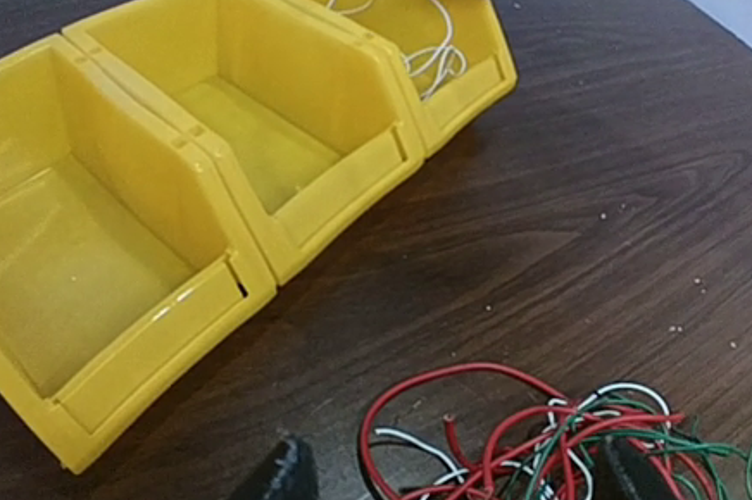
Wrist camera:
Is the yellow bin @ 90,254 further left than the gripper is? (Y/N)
Y.
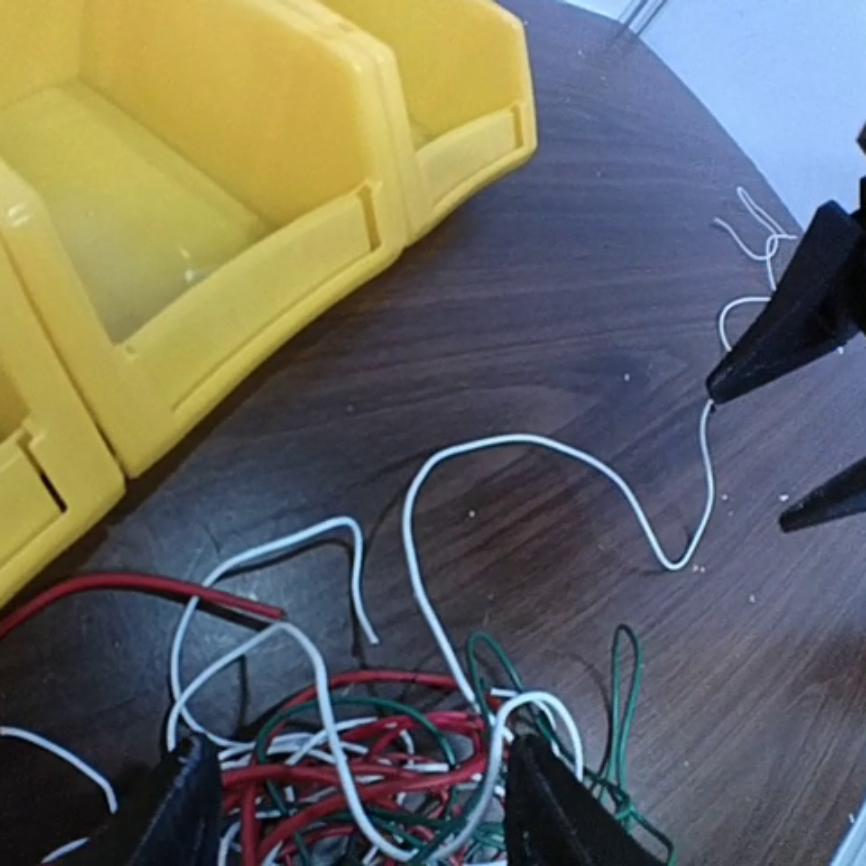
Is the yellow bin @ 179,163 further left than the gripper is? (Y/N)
Y.
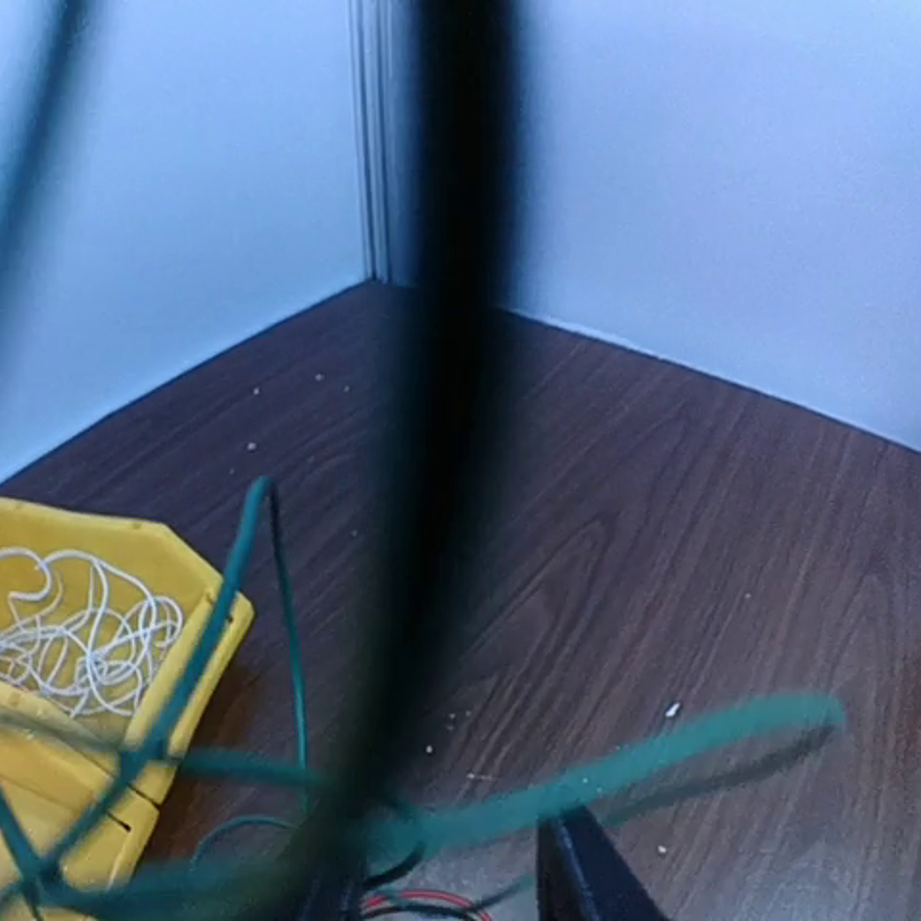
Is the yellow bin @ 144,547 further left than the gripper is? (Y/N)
Y.
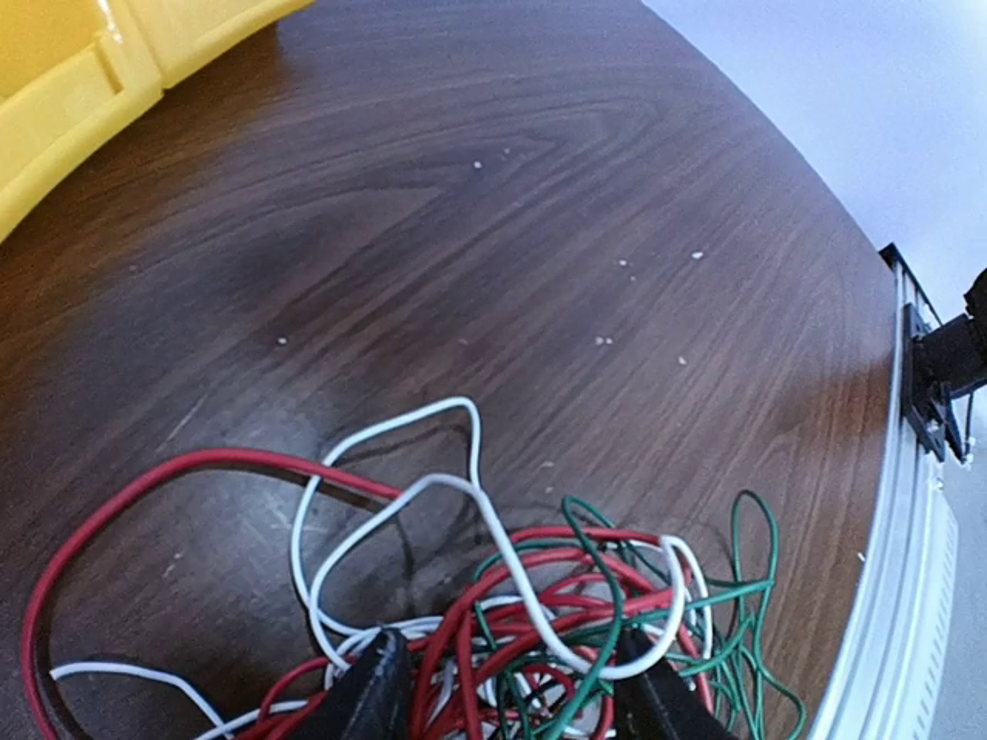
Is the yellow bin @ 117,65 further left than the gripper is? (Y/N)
Y.
